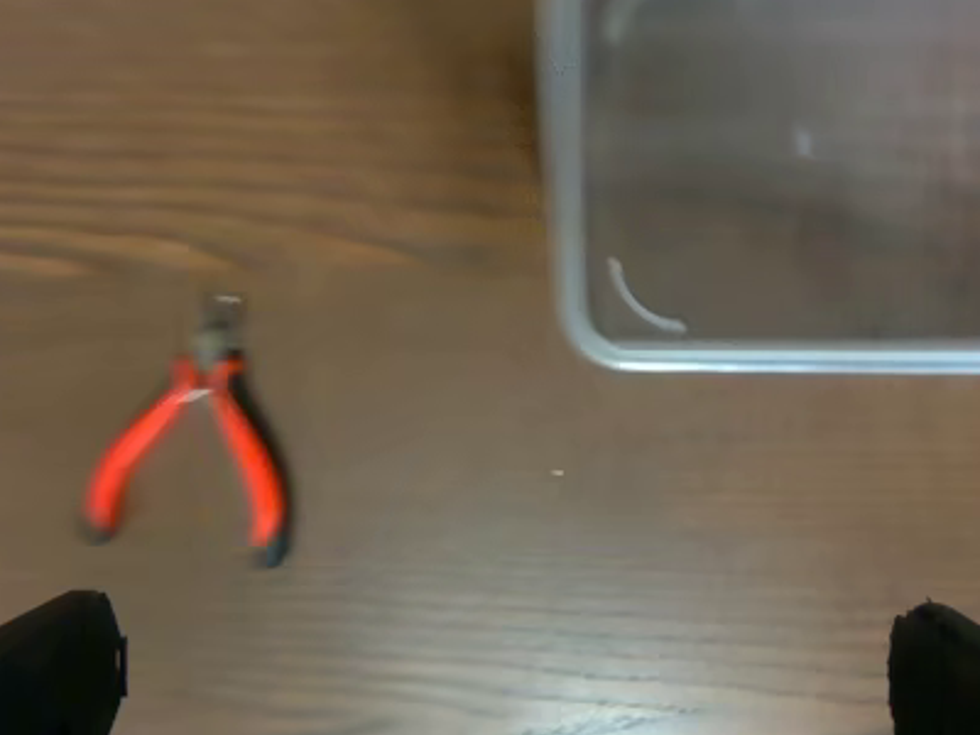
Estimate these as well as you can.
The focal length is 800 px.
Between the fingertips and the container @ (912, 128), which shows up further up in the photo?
The container @ (912, 128)
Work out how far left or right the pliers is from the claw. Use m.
0.12 m left
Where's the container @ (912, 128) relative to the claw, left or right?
Right
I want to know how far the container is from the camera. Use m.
0.31 m
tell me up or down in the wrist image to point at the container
Up
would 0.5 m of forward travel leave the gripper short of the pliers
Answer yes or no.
No
